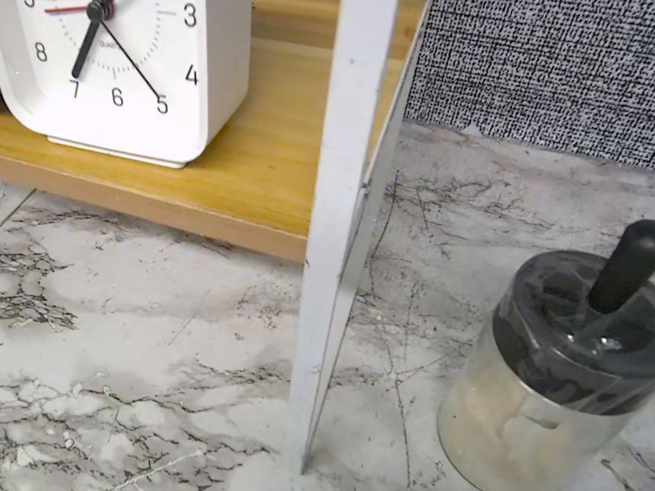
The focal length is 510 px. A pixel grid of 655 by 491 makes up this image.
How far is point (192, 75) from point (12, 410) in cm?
23.1

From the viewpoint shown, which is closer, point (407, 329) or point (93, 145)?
point (93, 145)

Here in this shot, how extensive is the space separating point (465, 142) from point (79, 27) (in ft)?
1.31

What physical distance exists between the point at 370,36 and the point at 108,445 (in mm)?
251

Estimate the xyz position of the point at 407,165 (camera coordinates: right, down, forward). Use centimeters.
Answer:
(6.4, -6.5, 48.4)

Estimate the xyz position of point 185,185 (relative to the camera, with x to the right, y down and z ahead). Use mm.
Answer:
(-52, -20, 178)

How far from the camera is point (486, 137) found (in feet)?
1.70

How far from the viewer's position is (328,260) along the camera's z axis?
162mm

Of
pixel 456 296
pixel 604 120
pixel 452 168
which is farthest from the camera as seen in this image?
pixel 604 120

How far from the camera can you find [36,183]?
184 mm

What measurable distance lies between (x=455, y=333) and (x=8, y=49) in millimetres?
299

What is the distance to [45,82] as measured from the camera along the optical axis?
0.597ft

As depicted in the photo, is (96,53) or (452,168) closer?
(96,53)

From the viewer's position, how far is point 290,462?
0.27m

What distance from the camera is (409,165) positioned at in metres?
0.48

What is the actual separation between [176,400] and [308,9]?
0.22 metres

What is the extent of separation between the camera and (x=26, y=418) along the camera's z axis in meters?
0.27

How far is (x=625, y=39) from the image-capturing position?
0.49 m

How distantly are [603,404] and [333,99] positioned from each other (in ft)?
0.54

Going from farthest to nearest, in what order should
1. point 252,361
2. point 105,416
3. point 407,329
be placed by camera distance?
point 407,329 → point 252,361 → point 105,416

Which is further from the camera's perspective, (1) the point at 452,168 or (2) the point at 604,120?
(2) the point at 604,120

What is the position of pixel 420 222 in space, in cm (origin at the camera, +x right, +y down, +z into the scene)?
(6.8, -1.6, 43.3)

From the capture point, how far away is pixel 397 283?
1.262 ft
